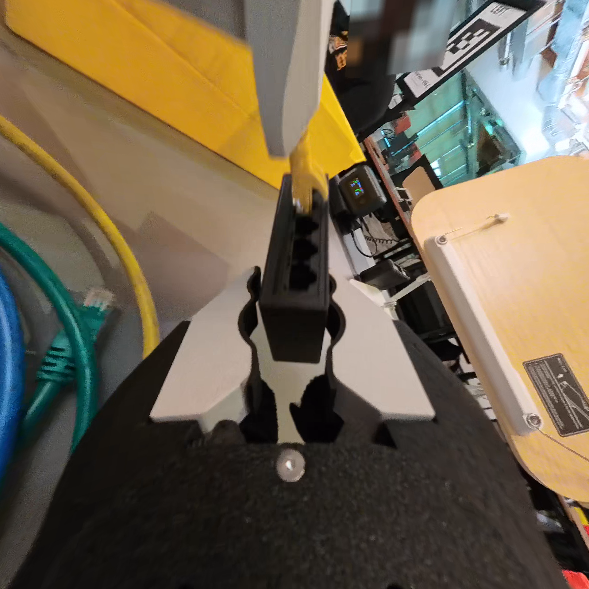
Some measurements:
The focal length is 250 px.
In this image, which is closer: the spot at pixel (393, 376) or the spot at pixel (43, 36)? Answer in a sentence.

Of the two, the spot at pixel (393, 376) and the spot at pixel (43, 36), the one nearest the camera is the spot at pixel (393, 376).

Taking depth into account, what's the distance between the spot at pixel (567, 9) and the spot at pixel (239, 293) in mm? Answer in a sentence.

Measured in 3D, the distance from the spot at pixel (567, 9) to the spot at pixel (239, 293) is 4958 mm.

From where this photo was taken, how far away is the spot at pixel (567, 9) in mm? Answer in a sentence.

Relative to the camera, the spot at pixel (567, 9) sits at a depth of 2654 mm.

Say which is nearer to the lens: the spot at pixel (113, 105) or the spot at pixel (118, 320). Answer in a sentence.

The nearer to the camera, of the spot at pixel (113, 105) and the spot at pixel (118, 320), is the spot at pixel (118, 320).

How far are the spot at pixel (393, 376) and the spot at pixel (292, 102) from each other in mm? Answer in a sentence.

The spot at pixel (393, 376) and the spot at pixel (292, 102) are 83 mm apart.

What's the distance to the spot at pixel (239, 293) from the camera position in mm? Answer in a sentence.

Relative to the camera, the spot at pixel (239, 293) sits at a depth of 108 mm.

